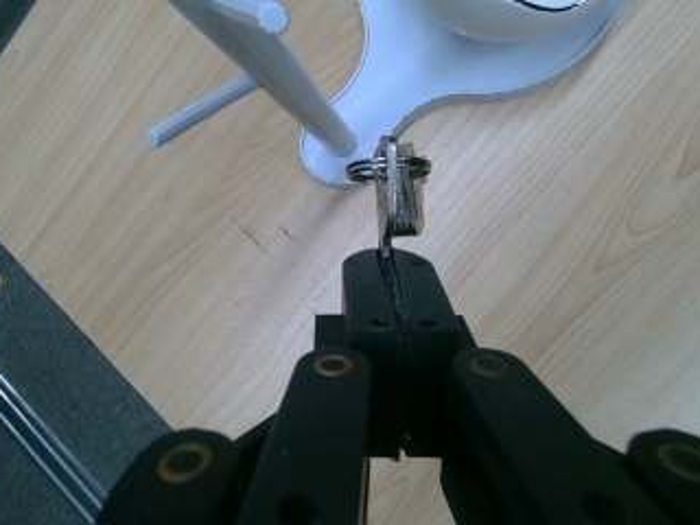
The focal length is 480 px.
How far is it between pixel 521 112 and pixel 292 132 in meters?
0.154

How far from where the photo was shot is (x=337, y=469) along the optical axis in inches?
2.08

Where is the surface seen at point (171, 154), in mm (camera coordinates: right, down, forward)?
(-136, -83, 357)

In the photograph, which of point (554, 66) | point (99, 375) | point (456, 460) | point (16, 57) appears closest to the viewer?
point (456, 460)

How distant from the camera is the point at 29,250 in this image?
1.254 feet

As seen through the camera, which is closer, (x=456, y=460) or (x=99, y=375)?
(x=456, y=460)

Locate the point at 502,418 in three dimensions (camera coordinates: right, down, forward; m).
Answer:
(0.019, 0.020, 0.061)

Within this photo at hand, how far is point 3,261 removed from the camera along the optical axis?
114.7 centimetres

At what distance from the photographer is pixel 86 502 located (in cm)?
108.6

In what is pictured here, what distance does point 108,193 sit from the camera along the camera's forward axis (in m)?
0.368

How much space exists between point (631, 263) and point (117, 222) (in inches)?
14.22

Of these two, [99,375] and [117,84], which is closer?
[117,84]

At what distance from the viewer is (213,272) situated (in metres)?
0.347

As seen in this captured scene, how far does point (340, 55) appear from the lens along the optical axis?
332 millimetres

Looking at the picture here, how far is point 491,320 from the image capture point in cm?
30.6

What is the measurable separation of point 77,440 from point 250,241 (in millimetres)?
1040

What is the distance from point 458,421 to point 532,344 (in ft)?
0.828

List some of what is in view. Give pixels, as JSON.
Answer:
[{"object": "key", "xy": [399, 206]}]
